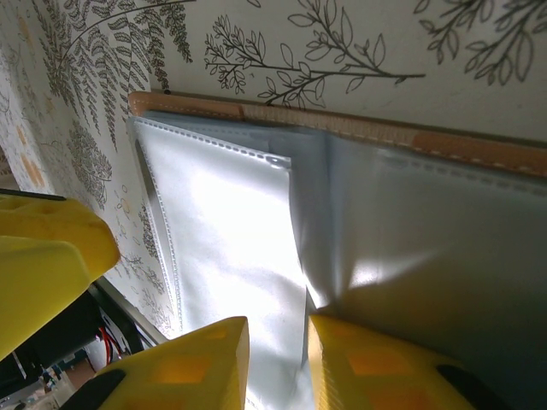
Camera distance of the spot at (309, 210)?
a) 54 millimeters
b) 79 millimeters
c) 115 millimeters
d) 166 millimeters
b
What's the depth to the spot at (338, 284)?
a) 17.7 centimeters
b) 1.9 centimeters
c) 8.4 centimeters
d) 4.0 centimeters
c
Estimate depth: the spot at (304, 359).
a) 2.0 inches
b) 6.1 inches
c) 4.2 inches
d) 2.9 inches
c
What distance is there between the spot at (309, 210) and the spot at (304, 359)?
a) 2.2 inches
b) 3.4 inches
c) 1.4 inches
a
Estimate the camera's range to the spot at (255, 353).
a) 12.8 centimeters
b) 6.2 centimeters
a
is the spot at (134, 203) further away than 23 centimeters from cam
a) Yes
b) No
b
